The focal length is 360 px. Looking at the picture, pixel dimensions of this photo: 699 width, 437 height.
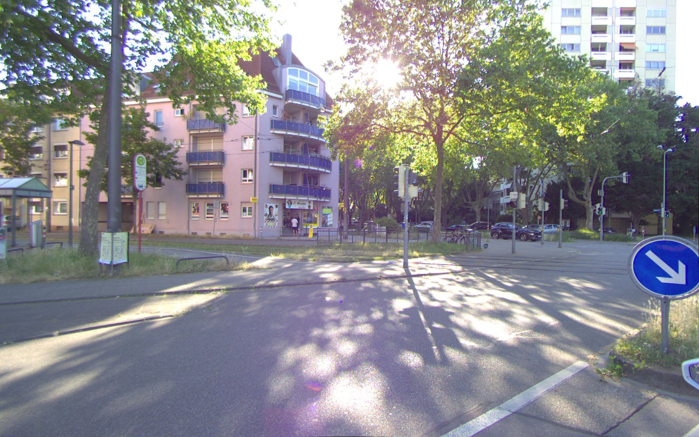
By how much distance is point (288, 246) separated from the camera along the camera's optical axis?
19.1 metres

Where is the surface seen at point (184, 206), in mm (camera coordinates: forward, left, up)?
(32556, 15252, 1285)

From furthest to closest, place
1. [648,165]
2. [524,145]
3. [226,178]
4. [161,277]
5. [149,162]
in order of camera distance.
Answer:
[648,165] > [226,178] > [149,162] > [524,145] > [161,277]

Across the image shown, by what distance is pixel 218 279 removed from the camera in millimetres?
9127

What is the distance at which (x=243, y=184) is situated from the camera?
30.9 meters

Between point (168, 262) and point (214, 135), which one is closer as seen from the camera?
point (168, 262)

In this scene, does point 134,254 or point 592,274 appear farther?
point 134,254

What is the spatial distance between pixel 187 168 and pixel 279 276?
26873 mm

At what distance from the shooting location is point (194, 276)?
32.0 feet

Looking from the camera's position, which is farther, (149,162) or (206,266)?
(149,162)

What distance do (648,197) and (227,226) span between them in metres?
50.8

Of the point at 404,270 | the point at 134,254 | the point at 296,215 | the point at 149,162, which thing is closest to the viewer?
the point at 404,270

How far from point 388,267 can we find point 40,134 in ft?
132

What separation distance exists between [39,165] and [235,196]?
23.8 metres

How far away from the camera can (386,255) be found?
50.7ft

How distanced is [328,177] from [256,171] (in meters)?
7.84

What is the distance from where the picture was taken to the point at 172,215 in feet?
108

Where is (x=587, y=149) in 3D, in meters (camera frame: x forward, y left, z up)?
(35.02, -23.03, 6.77)

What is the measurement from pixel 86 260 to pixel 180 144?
24.3m

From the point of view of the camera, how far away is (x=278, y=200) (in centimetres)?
3209

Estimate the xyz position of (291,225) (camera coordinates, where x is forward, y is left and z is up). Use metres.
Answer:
(32.35, 5.52, -0.39)

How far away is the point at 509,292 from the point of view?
8047 mm

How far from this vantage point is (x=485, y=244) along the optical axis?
2224 centimetres
